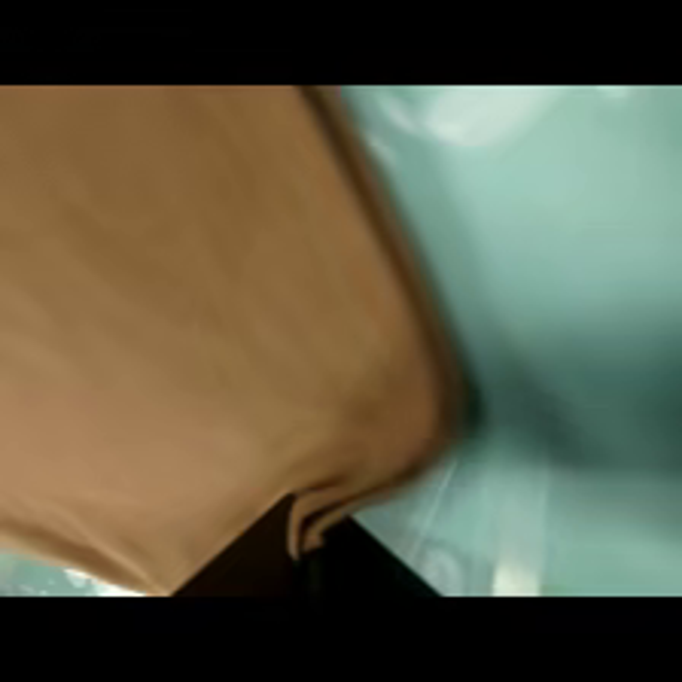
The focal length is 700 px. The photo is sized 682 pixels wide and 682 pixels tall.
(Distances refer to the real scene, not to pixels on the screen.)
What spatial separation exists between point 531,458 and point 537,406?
0.051 ft

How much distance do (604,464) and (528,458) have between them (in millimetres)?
16

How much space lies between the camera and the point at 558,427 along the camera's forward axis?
144 mm

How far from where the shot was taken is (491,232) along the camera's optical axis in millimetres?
124

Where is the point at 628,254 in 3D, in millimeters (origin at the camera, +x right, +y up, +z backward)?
(54, 20, -114)

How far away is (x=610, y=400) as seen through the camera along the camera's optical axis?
133 millimetres

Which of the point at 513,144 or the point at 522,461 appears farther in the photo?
the point at 522,461

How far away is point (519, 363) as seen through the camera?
0.14 metres

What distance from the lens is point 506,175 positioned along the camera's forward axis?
0.12m

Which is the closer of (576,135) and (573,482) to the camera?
(576,135)

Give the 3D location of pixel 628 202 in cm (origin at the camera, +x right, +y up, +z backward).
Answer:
(5.2, 2.7, -10.9)

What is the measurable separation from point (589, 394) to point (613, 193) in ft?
0.14

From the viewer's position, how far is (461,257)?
131mm

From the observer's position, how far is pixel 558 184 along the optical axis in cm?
11.3

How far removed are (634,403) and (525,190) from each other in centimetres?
4.6

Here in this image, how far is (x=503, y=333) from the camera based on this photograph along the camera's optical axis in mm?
136

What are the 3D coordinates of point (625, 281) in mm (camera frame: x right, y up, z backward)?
(55, 16, -117)

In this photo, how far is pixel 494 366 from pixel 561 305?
2.1 cm

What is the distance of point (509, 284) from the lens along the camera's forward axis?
5.07 inches

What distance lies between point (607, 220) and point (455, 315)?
0.115ft
